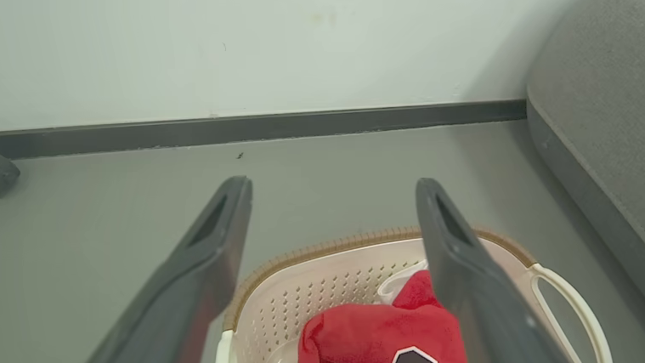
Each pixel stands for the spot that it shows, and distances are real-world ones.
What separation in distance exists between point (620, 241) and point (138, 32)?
66.3cm

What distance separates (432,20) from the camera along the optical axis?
57.1cm

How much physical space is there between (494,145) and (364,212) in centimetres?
28.9

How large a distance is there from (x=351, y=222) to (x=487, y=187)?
0.786ft

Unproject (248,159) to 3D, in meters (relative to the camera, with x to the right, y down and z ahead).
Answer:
(-0.112, -0.034, 0.639)

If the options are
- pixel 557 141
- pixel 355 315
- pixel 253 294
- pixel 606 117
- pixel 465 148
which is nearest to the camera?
pixel 253 294

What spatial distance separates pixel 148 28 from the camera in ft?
1.636

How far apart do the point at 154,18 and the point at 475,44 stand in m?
0.455

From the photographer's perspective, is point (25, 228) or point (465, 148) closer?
point (25, 228)

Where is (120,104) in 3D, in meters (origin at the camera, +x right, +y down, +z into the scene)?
(-0.280, -0.108, 0.572)

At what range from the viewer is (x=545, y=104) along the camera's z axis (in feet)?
1.946

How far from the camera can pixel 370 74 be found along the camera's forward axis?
0.622 m

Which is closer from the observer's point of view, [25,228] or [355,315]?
[355,315]

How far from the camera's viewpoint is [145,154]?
2.050 feet

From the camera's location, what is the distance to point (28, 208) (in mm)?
546

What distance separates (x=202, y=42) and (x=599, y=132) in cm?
52.3

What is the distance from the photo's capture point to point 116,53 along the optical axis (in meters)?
0.513

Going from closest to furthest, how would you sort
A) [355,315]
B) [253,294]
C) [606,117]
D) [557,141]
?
1. [253,294]
2. [355,315]
3. [606,117]
4. [557,141]

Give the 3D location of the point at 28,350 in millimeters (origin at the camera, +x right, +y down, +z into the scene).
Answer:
(-315, 182, 438)

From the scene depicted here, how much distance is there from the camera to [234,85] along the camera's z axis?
1.925 feet

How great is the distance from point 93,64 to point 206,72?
138 millimetres

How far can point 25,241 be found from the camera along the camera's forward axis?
51.7cm
